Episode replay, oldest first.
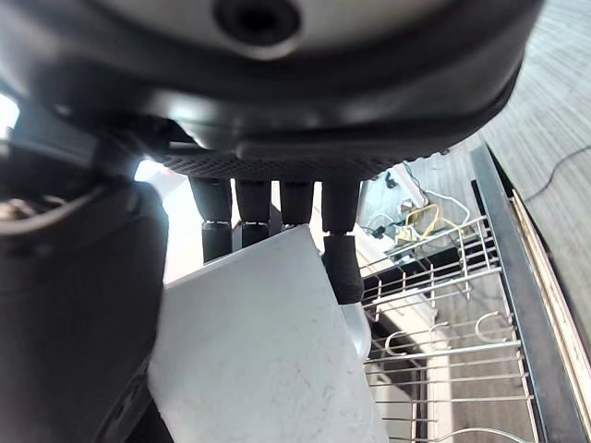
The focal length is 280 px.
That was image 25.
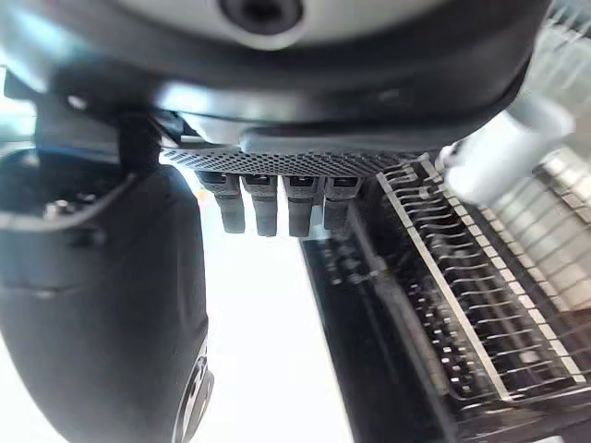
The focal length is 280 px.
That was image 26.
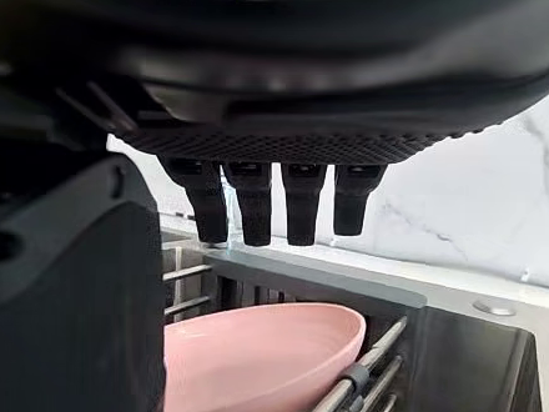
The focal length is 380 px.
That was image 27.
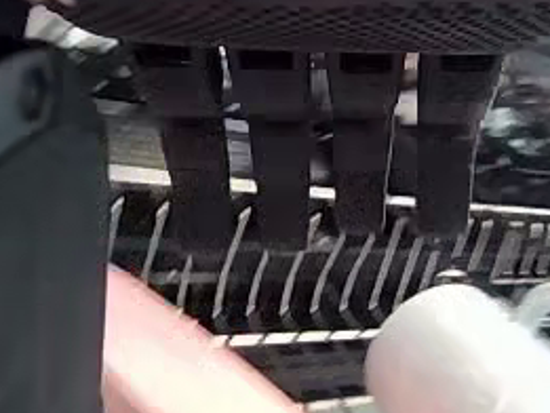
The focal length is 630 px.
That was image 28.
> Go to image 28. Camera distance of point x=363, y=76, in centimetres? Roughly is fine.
13
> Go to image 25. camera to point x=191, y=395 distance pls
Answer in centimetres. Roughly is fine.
7
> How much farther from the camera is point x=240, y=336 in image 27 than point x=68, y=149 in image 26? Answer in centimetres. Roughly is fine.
24
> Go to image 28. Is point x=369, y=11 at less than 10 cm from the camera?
Yep.
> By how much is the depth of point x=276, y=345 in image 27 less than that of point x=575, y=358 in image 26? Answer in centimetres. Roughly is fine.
5
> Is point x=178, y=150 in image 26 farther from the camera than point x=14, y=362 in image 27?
Yep.
